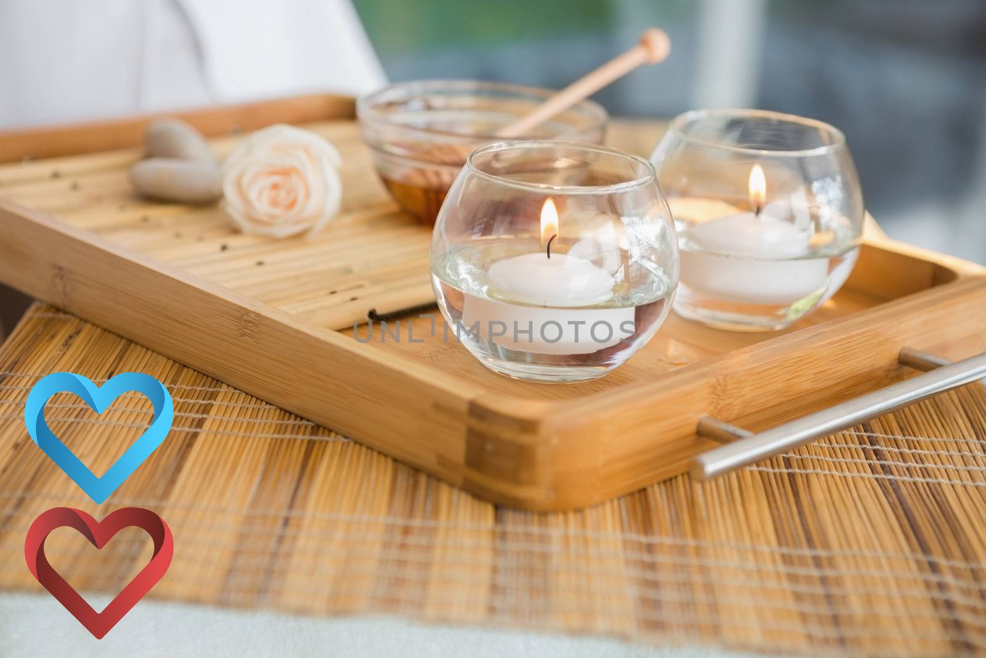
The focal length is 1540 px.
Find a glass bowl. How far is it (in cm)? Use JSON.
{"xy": [453, 131], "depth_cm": 69.6}
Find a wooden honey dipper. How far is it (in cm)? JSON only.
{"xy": [542, 113], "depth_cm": 70.6}
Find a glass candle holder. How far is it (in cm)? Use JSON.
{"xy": [553, 258], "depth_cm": 52.0}
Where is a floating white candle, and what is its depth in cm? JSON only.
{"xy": [550, 301], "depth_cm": 51.4}
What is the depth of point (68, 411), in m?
0.545
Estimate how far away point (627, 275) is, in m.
0.522
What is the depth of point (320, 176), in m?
0.656
